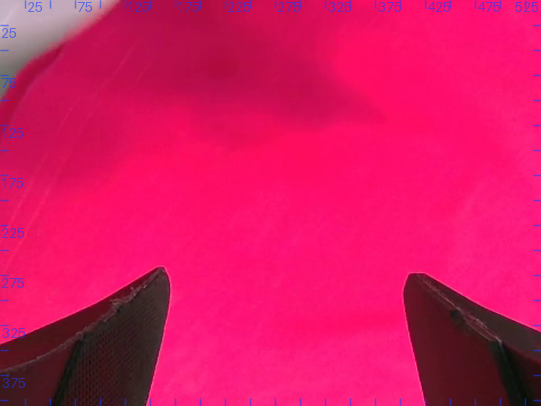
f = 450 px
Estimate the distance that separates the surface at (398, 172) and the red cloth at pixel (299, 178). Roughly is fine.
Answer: 5cm
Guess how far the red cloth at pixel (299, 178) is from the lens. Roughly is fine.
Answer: 20cm
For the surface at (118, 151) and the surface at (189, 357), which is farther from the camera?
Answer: the surface at (189, 357)
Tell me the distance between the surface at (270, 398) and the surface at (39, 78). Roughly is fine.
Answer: 20cm
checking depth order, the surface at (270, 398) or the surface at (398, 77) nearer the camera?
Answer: the surface at (398, 77)
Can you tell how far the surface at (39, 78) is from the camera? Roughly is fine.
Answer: 16cm
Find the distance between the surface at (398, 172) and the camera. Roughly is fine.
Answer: 21cm
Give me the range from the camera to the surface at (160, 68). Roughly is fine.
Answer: 17cm
